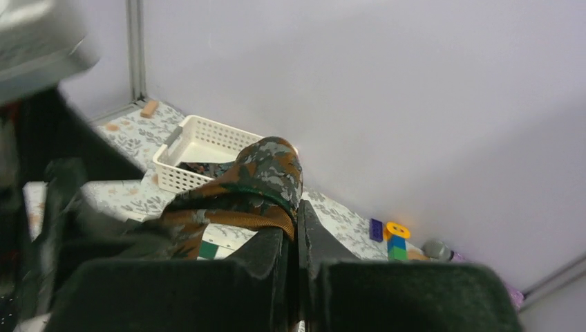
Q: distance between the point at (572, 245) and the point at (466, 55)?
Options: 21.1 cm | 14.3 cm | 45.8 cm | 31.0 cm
45.8 cm
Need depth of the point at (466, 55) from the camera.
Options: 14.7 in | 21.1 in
21.1 in
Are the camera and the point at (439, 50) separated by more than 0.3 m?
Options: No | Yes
Yes
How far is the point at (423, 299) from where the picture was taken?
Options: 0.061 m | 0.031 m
0.031 m
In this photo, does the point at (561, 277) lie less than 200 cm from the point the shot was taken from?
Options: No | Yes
Yes
